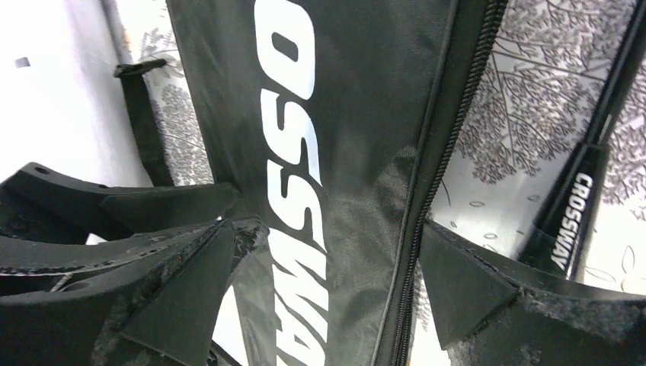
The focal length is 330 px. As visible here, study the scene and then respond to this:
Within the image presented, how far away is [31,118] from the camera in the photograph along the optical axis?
9.23 inches

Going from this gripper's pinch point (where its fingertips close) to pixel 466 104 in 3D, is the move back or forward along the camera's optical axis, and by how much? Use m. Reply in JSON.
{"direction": "back", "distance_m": 0.021}

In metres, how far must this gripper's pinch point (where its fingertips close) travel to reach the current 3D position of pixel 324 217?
0.040

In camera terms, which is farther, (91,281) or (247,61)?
(247,61)

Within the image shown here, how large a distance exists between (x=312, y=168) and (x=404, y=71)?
72mm

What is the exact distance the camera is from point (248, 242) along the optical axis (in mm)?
172

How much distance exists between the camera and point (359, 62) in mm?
146

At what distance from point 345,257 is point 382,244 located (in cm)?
2.9

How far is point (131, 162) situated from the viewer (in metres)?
0.263

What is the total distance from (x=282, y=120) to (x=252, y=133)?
28 millimetres

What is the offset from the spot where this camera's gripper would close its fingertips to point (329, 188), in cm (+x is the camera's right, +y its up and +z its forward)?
(0.3, 1.7, 3.0)

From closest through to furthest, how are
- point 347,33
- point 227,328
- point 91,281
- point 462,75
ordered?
point 91,281 → point 462,75 → point 347,33 → point 227,328

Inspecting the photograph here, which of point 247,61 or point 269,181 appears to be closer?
point 247,61

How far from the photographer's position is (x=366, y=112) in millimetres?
152

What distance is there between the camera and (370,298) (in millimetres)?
185

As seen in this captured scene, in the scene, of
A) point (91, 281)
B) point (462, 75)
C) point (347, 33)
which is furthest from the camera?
point (347, 33)

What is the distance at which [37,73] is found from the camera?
8.72 inches

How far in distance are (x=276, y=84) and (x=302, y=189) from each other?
0.060 metres

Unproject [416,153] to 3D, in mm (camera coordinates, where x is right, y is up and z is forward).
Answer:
(39, 14, 142)

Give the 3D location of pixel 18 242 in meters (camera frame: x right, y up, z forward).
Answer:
(-0.120, -0.022, 0.127)

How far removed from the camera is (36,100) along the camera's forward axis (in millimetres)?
228

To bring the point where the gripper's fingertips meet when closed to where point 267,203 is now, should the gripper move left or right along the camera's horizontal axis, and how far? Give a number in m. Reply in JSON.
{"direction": "left", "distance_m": 0.037}

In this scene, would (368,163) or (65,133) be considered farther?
(65,133)

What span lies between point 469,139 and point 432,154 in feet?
0.053

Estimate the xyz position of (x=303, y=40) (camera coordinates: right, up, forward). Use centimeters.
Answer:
(-1.1, 7.1, 16.0)

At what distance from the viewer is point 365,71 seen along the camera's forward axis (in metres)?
0.146

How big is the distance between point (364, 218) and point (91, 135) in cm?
21.3
